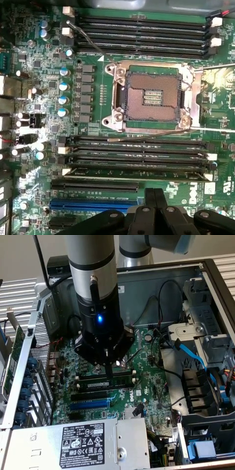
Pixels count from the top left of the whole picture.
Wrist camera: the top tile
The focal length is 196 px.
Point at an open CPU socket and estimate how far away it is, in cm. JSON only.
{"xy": [152, 96], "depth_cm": 20.7}
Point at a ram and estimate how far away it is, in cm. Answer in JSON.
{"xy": [135, 174], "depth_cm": 19.8}
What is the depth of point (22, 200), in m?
0.205
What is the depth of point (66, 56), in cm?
20.2
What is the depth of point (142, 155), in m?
0.208
